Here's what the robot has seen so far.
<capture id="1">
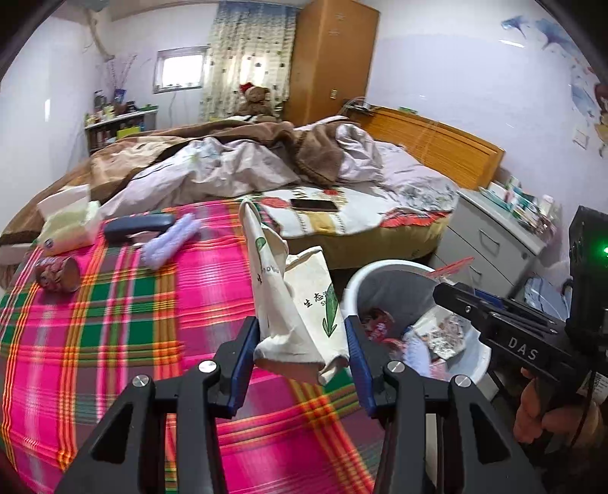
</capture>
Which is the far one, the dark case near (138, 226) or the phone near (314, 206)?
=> phone
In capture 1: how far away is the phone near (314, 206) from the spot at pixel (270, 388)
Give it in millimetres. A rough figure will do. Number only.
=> 650
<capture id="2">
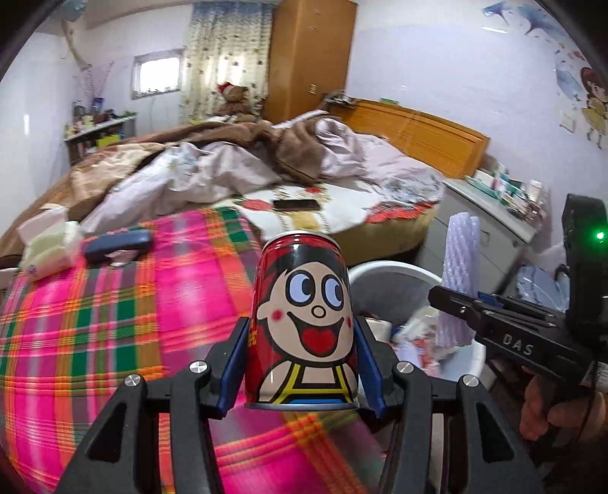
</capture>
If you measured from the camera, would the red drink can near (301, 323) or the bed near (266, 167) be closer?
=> red drink can
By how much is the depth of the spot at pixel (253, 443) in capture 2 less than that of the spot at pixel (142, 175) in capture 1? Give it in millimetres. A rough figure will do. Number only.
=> 354
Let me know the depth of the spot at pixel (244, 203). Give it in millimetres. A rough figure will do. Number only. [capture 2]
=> 730
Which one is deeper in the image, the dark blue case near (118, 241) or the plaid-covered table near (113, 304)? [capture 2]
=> dark blue case
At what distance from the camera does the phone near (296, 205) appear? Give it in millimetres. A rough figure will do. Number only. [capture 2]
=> 753
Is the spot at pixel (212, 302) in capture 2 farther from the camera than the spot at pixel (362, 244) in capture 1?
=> no
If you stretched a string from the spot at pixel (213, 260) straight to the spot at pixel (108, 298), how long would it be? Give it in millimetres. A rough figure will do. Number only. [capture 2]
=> 174
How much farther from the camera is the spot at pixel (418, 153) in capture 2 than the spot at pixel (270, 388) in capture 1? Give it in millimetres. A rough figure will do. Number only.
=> 930
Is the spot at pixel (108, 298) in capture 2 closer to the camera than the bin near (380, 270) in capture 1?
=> yes
